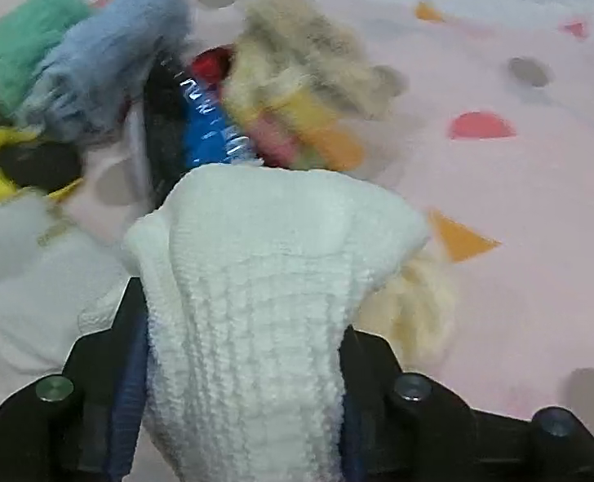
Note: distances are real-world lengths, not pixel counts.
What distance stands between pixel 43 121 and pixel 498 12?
31.4cm

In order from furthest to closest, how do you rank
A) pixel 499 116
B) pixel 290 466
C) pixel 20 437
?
1. pixel 499 116
2. pixel 290 466
3. pixel 20 437

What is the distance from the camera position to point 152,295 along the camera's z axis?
10.5cm

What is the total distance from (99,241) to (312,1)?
23.4cm

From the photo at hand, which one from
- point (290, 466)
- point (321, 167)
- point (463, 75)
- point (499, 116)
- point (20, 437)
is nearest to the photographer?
point (20, 437)

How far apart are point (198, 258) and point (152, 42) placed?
7.45 inches

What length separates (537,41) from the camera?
30.2 cm

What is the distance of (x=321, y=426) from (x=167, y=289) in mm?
44

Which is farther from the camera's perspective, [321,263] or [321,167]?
[321,167]

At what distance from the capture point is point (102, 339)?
9.3cm

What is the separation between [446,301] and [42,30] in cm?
22.4

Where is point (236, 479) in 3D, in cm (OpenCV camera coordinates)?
(-1.0, 4.5, 8.6)

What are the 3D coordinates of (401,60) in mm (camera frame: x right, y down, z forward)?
(66, -106, 285)

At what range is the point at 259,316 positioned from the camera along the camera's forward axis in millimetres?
97

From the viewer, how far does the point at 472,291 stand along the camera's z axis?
19.8 centimetres

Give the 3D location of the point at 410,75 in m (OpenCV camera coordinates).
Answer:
(0.068, -0.094, 0.276)

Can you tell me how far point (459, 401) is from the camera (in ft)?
0.269

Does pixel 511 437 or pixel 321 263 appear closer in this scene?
pixel 511 437

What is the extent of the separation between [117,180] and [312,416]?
17.8 cm

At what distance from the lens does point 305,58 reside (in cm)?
20.2

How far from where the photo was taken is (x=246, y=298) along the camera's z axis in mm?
98

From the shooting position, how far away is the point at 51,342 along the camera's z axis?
156 millimetres

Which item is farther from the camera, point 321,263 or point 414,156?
point 414,156
